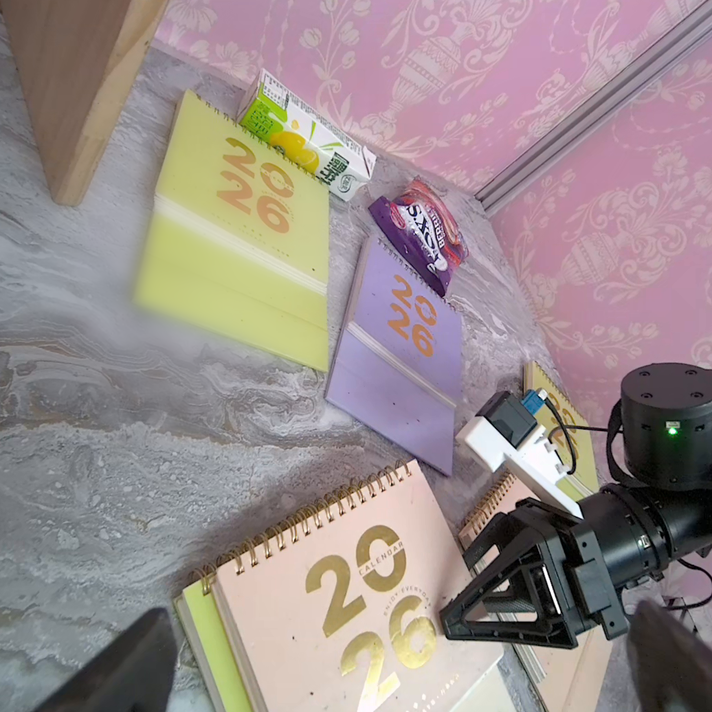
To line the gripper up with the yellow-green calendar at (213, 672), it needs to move 95 mm left.
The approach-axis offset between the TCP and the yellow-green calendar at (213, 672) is 78 mm.
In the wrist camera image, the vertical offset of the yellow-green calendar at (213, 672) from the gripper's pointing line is 144 mm down.
